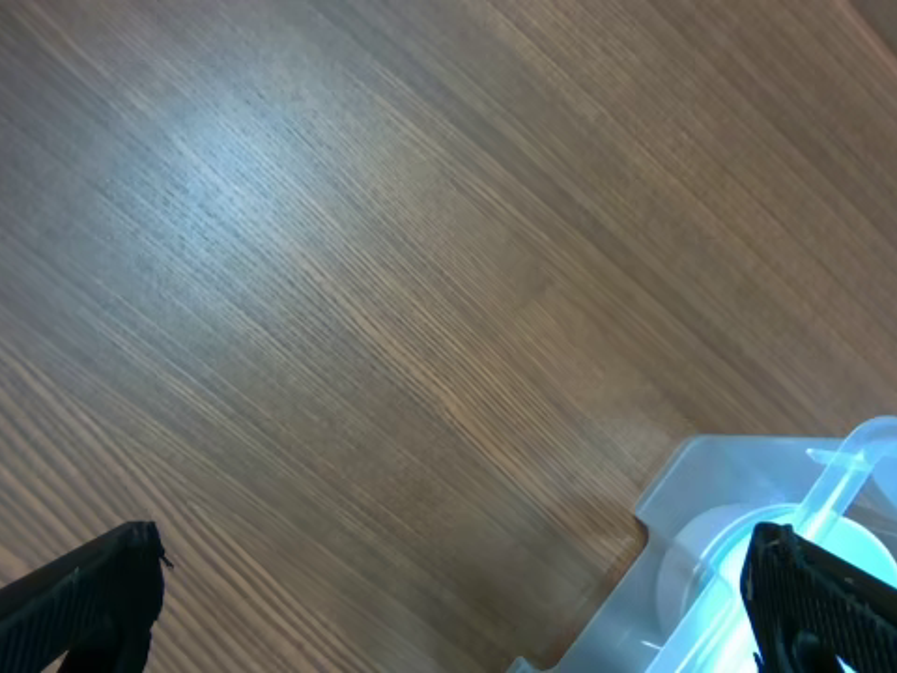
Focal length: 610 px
Q1. I need the approach-axis distance from the fingertips to the container @ column 737, row 490. Report lengths in millimeters. Roughly is fine.
A1. 216

Q2. Relative to the hand, does the container @ column 737, row 490 fall on the left or right?
A2. right

